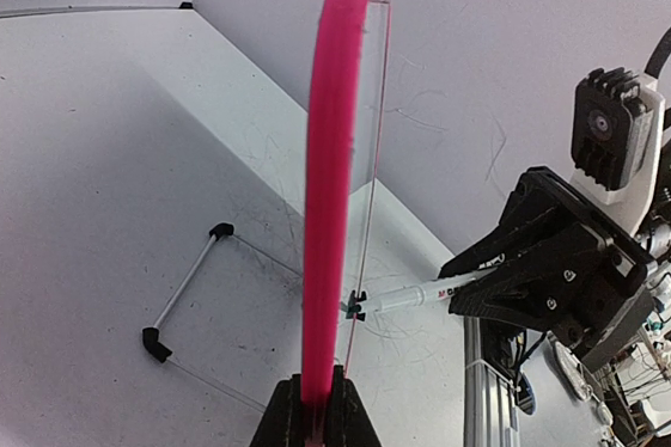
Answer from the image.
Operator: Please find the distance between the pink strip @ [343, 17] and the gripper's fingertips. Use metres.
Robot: 0.086 metres
